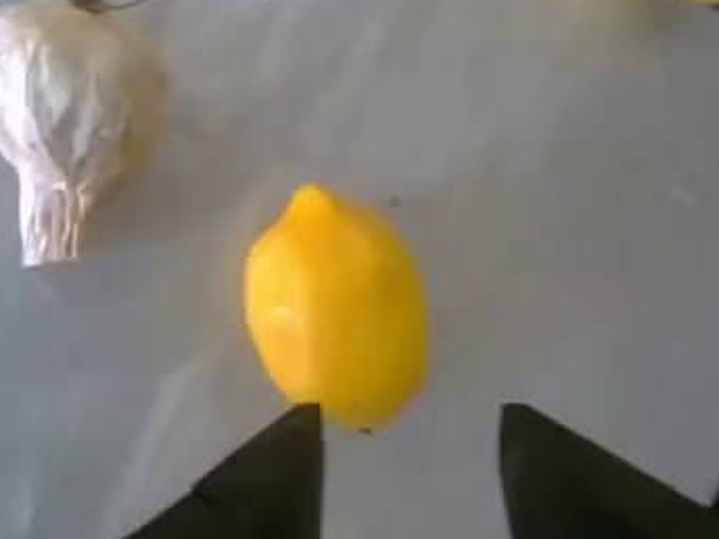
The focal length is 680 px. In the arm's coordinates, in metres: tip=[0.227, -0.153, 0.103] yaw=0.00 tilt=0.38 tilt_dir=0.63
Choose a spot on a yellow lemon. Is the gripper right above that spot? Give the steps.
Yellow lemon: at (337, 310)
Going straight down, the gripper lands at: (314, 363)
Gap right in the picture ≈ 0.006 m
Gap up in the picture ≈ 0.013 m
Picture right, in the arm's axes = (cos(yaw), sin(yaw)) = (cos(0.00), sin(0.00)) = (1.000, 0.000)
Picture up, in the arm's axes = (-sin(yaw), cos(yaw)) = (0.000, 1.000)
Move = gap right × picture right + gap up × picture up = 0.006 × (1.000, 0.000) + 0.013 × (0.000, 1.000) = (0.006, 0.013) m
New position = tip + move = (0.227, -0.153) + (0.006, 0.013) = (0.233, -0.140) m
Length of the move = √(0.006² + 0.013²) = 0.014 m
Lined up (within 0.02 m)? 0.014 < 0.02, so yes
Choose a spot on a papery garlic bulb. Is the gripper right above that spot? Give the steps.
Papery garlic bulb: at (63, 103)
Going straight down, the gripper lands at: (314, 363)
Gap right in the picture ≈ -0.057 m
Gap up in the picture ≈ 0.063 m
Picture right, in the arm's axes = (cos(yaw), sin(yaw)) = (cos(0.00), sin(0.00)) = (1.000, 0.000)
Picture up, in the arm's axes = (-sin(yaw), cos(yaw)) = (0.000, 1.000)
Move = gap right × picture right + gap up × picture up = -0.057 × (1.000, 0.000) + 0.063 × (0.000, 1.000) = (-0.057, 0.063) m
New position = tip + move = (0.227, -0.153) + (-0.057, 0.063) = (0.170, -0.090) m
Length of the move = √((-0.057)² + 0.063²) = 0.085 m
Lined up (within 0.02 m)? 0.085 ≥ 0.02, so no
